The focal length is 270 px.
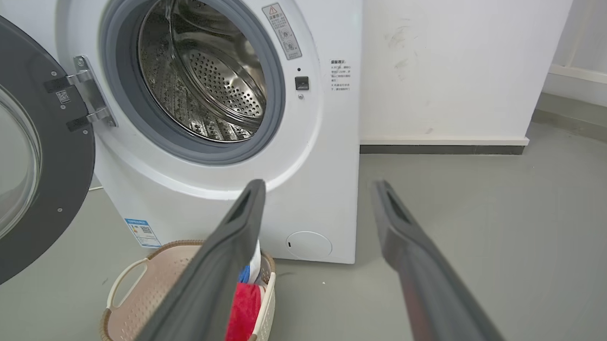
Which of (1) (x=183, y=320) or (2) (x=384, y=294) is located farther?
(2) (x=384, y=294)

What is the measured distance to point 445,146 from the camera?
3.522ft

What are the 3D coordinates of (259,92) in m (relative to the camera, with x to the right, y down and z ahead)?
(-0.140, -0.245, 0.847)

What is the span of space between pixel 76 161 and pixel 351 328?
0.65 metres

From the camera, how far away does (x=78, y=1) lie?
431mm

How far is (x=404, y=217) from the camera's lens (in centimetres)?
9.0

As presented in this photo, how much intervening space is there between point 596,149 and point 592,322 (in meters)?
0.89

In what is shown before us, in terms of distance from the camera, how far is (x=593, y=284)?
0.58 metres

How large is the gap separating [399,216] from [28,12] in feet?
2.19

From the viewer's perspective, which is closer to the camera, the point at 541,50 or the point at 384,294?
the point at 384,294

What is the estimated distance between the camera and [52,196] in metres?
0.48

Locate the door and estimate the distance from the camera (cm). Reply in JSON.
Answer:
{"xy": [17, 153], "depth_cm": 42.6}

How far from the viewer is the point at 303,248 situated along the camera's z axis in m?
0.67

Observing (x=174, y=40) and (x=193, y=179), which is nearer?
(x=193, y=179)

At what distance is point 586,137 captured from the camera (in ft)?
3.62

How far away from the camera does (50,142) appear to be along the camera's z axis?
46.1cm

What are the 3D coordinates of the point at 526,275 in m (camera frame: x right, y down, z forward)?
(0.552, 0.260, 0.626)

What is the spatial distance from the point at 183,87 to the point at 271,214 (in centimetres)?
51.1
